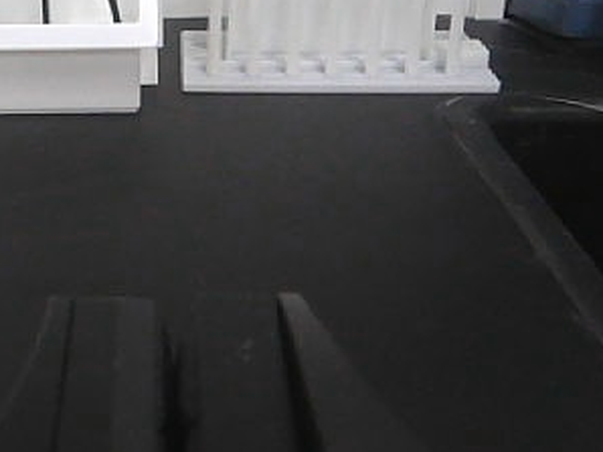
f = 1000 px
For this image, determine the depth of point (537, 236). In centimeters, please.
53 cm
For this image, determine the depth of point (403, 325). In centimeters, please.
46 cm
For this image, determine the depth of point (181, 367). In centimeters, please.
10 cm
For this image, determine the depth of point (203, 258). In centimeters, please.
49 cm
For this image, determine the depth of point (237, 207). In centimeters, please.
54 cm
For this image, determine the depth of point (148, 169). In centimeters, please.
58 cm
